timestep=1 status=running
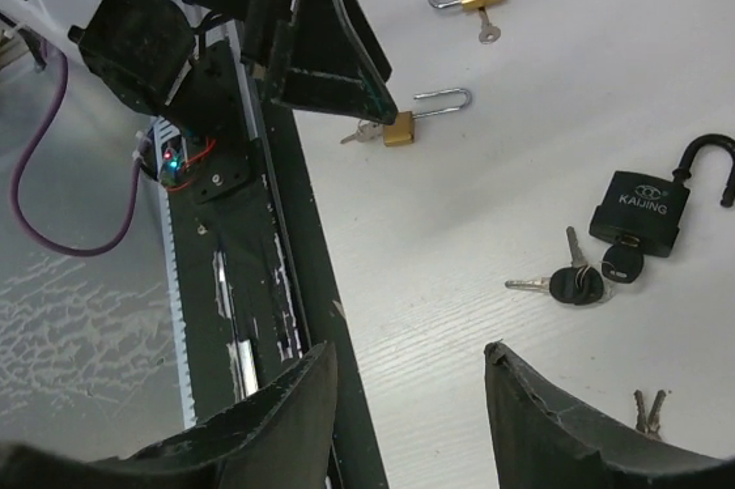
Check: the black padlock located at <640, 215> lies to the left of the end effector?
no
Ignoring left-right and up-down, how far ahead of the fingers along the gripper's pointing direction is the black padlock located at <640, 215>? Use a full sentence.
Moving straight along its axis, the tool tip reaches the level of the black padlock located at <640, 215> after 178mm.
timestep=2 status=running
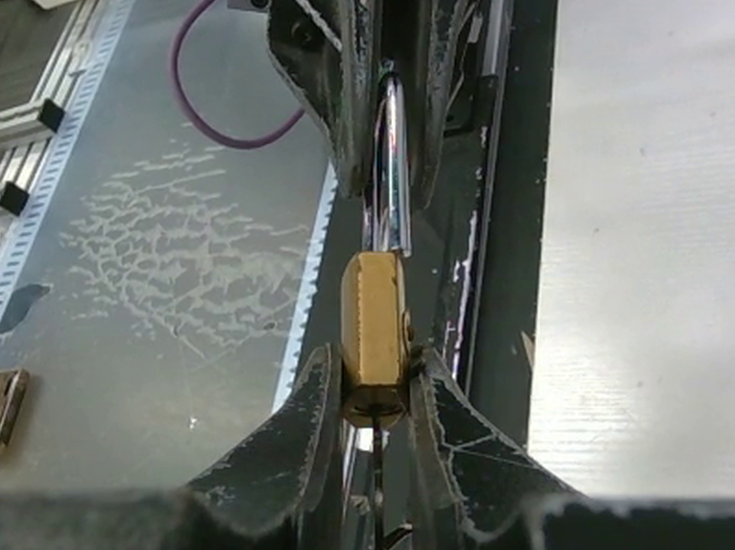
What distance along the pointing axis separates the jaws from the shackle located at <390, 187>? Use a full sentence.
The shackle located at <390, 187> lies ahead of the gripper tips, along the gripper axis, by 30mm.
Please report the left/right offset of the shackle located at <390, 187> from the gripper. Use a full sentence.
The arm's lateral step to align the jaws with the shackle located at <390, 187> is 2mm to the right.
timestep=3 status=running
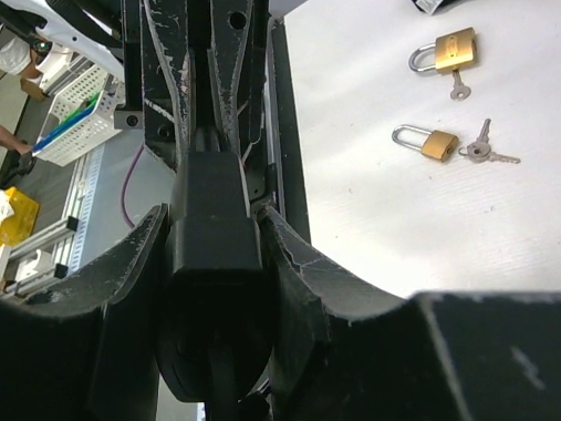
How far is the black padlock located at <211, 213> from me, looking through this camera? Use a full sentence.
The black padlock located at <211, 213> appears at a camera distance of 112mm.
